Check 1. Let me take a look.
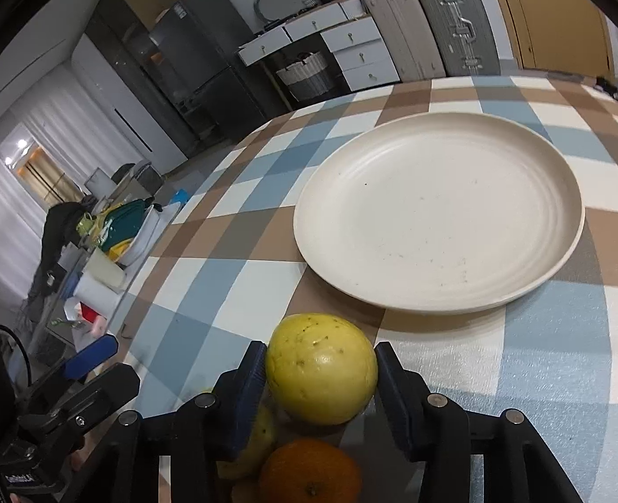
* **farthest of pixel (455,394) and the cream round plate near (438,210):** The cream round plate near (438,210).
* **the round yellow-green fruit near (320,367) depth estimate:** 9 cm.
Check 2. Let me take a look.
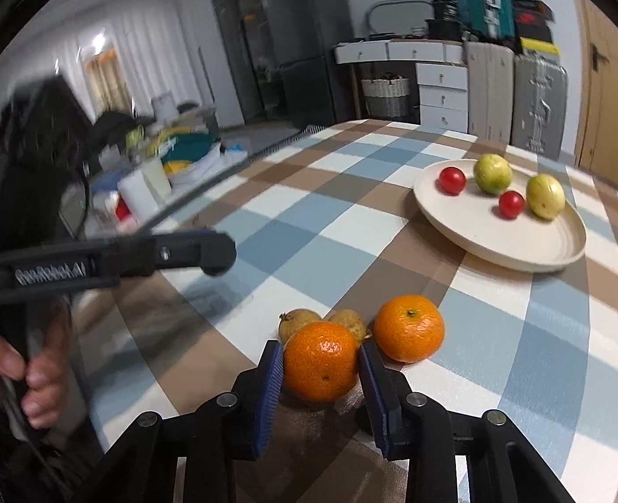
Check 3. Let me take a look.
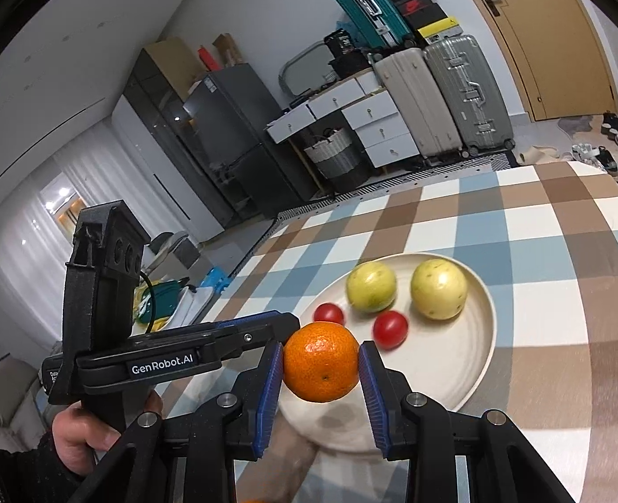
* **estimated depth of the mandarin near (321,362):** 11 cm.
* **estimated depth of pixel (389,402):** 7 cm.
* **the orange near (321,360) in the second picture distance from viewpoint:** 11 cm.
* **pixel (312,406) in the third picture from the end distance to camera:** 9 cm.
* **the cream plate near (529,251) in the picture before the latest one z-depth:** 20 cm.
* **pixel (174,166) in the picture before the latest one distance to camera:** 74 cm.
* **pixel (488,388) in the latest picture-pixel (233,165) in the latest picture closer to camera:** Pixel (488,388) in the latest picture.
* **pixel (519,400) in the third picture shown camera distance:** 12 cm.
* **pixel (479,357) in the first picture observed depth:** 10 cm.
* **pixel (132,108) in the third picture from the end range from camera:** 236 cm.
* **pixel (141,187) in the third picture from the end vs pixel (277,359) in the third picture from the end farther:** Pixel (141,187) in the third picture from the end.
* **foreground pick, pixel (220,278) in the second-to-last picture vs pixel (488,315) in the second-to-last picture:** Pixel (488,315) in the second-to-last picture.
